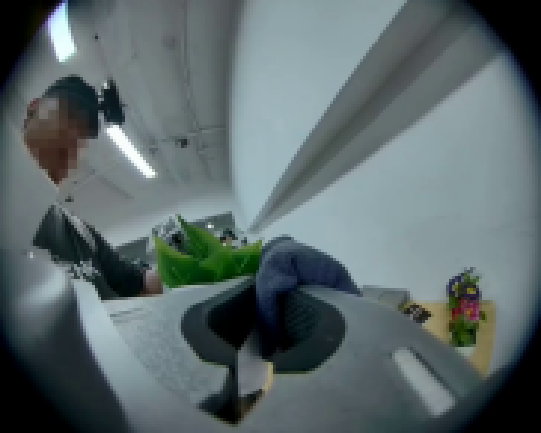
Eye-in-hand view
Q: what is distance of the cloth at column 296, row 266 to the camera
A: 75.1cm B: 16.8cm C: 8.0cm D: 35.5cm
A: C
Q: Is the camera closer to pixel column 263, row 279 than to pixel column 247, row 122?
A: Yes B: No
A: A
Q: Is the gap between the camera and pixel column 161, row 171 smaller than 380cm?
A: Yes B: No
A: A
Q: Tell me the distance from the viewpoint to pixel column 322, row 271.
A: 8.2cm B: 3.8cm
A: A
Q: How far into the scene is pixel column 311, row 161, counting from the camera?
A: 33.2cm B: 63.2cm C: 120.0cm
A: B
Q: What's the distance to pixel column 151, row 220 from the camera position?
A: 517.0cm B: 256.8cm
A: B
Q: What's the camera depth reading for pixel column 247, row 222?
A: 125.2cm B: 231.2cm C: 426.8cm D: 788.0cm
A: B
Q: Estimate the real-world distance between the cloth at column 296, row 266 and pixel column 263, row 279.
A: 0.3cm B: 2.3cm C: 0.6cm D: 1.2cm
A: B
